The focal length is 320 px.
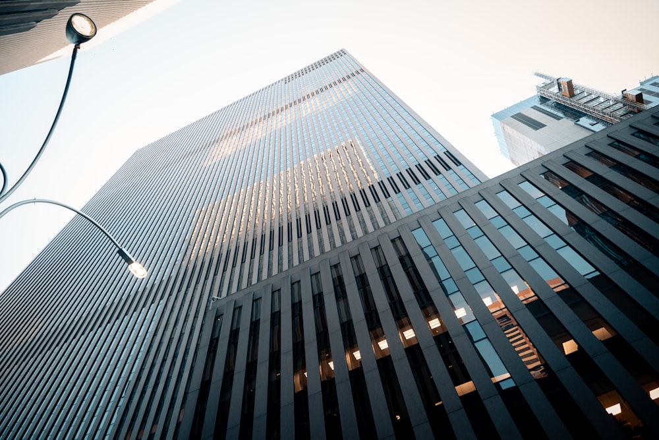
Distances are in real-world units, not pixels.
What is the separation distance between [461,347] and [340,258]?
11.7 m

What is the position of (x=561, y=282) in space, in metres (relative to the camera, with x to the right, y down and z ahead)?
(12.87, 3.48, 17.94)

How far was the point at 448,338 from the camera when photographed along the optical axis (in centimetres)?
1844

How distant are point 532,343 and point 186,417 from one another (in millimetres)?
21675

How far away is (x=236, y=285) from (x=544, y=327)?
133ft

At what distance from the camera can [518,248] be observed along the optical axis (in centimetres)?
2066

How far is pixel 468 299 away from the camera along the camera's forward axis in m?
19.4

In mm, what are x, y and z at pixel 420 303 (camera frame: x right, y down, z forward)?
(5854, 5407, 20859)

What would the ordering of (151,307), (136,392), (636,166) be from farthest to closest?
(151,307) → (136,392) → (636,166)

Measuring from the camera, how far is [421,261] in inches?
905

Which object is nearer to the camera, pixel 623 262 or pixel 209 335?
pixel 623 262

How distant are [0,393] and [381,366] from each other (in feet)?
260

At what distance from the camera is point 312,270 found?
90.7ft

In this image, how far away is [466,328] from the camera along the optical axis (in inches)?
722

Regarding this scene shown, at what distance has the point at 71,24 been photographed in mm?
8203

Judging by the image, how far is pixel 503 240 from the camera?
70.2 ft

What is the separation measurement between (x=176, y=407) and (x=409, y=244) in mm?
31103

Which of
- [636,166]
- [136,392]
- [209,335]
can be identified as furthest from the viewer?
[136,392]

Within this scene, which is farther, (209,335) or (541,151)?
(541,151)

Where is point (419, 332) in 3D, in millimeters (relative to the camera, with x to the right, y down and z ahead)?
(5380, 6701, 19312)

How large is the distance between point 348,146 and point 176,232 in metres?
42.6

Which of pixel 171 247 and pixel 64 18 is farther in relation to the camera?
pixel 171 247

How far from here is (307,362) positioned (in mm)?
21141
